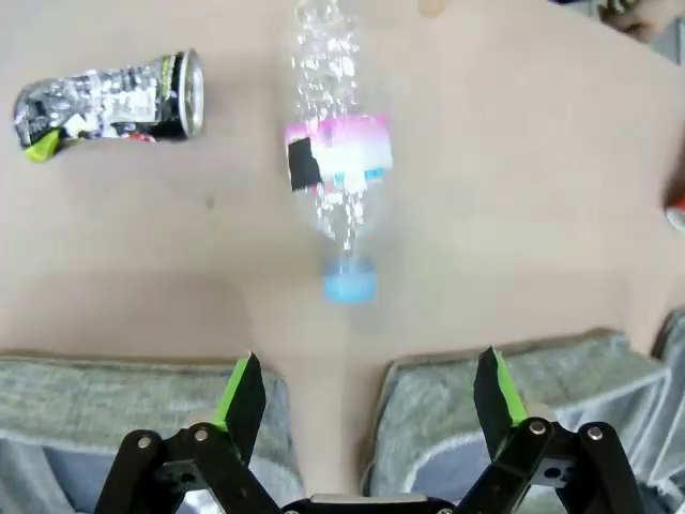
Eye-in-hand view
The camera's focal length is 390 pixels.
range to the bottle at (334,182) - 19.1 cm
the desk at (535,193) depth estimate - 26.7 cm
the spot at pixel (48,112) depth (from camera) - 15.5 cm
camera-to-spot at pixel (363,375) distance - 28.5 cm
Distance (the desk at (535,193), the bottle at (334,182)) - 16.8 cm
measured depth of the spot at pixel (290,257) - 24.9 cm
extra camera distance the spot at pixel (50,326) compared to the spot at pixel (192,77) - 4.9 cm
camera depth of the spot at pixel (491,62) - 23.3 cm
